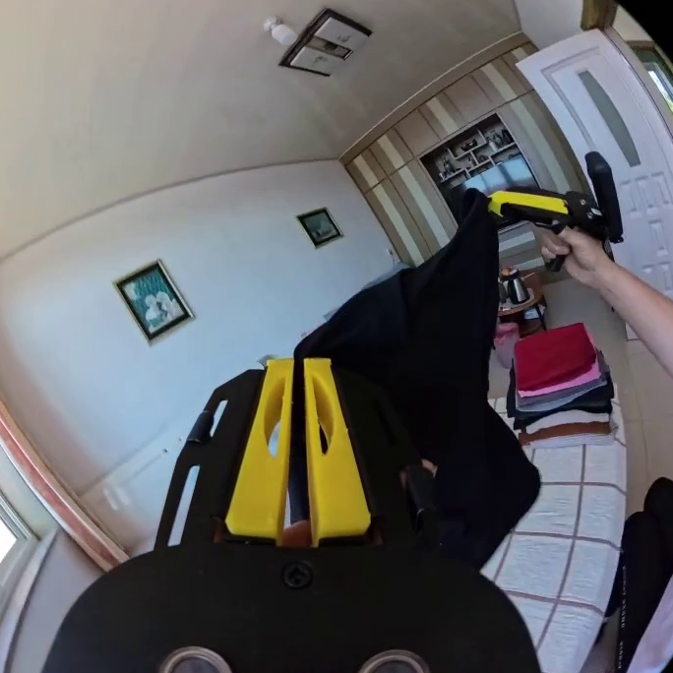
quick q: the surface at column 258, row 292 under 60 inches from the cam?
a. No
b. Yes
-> a. No
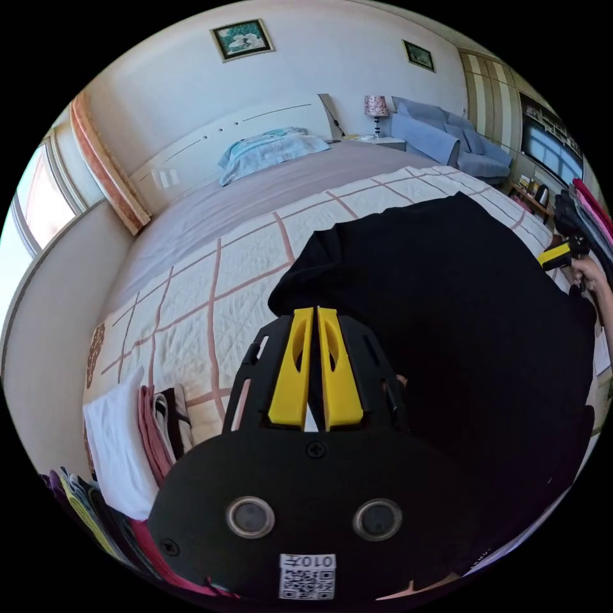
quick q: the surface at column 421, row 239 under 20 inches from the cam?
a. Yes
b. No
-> a. Yes
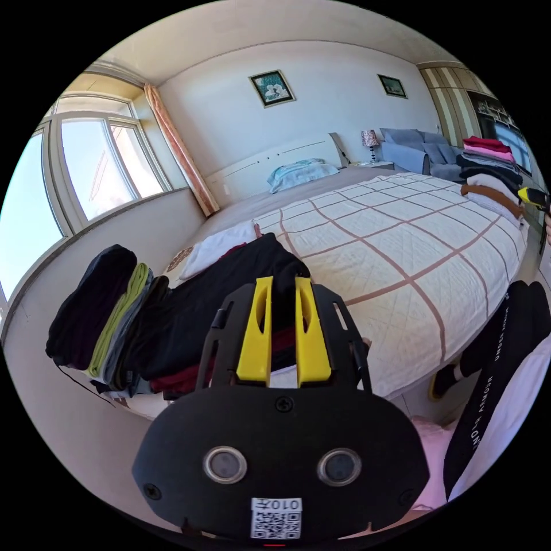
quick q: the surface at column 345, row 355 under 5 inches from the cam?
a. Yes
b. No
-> a. Yes
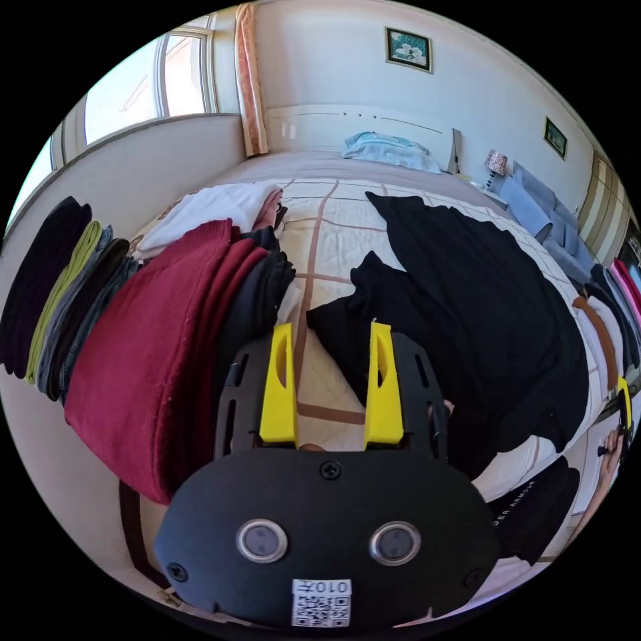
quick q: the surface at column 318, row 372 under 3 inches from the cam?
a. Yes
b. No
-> b. No
